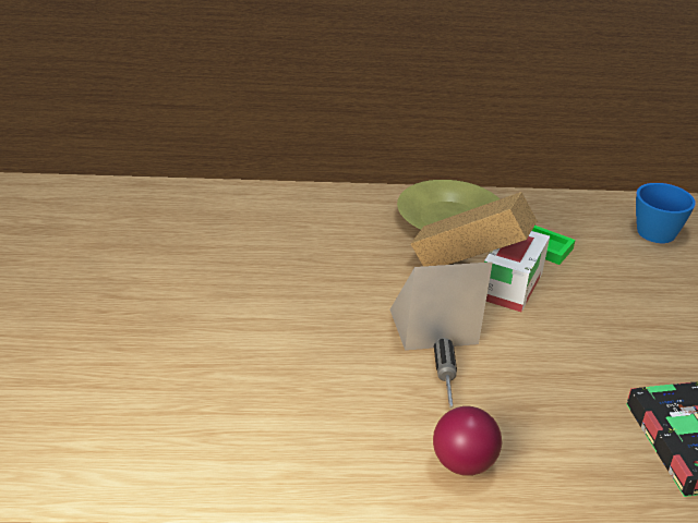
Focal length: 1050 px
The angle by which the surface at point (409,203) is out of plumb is 62 degrees.
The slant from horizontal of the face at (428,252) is 90 degrees.
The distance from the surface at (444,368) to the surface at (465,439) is 149 millimetres.
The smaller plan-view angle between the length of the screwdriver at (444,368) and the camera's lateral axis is 90 degrees.
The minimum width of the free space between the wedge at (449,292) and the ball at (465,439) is 147 millimetres.
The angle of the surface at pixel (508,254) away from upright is 90 degrees.
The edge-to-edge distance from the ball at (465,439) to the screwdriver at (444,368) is 41 millimetres.
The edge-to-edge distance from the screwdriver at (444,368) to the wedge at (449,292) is 5 millimetres.
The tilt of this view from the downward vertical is 55 degrees.
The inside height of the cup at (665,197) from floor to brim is 54 millimetres.
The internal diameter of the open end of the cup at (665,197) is 69 millimetres.
